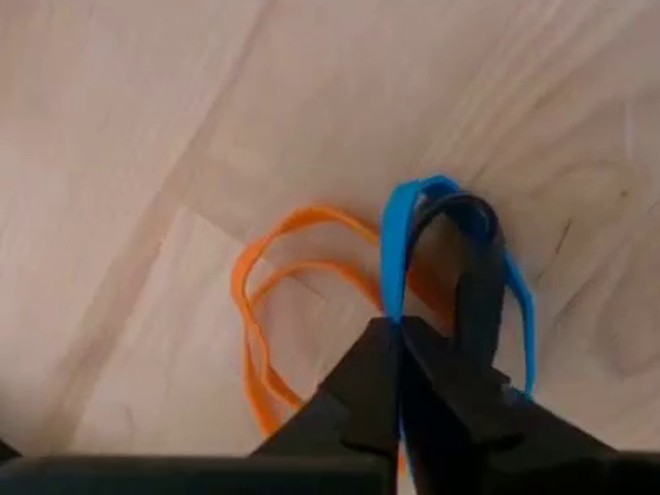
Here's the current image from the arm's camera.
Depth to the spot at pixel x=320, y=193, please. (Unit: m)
0.132 m
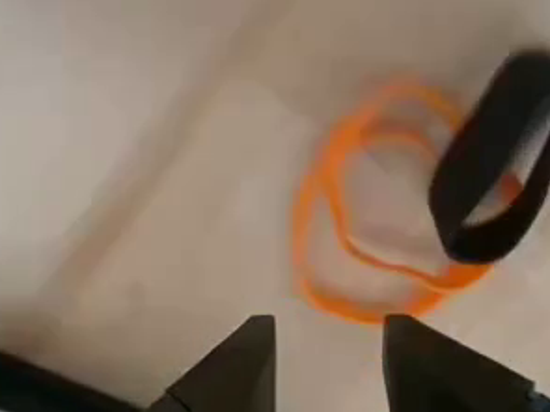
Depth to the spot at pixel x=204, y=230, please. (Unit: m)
0.171 m
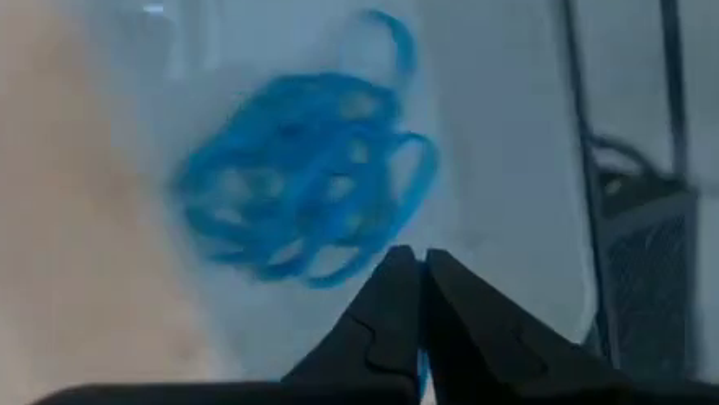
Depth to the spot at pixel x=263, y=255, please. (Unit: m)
0.236 m
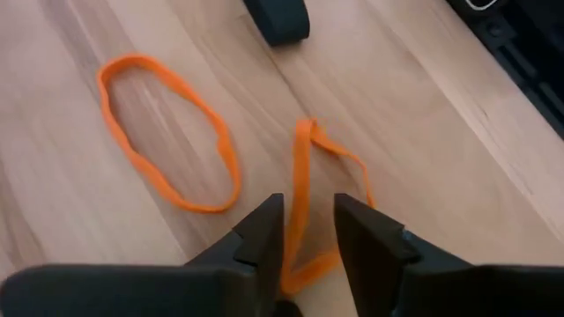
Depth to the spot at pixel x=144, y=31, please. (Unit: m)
0.124 m
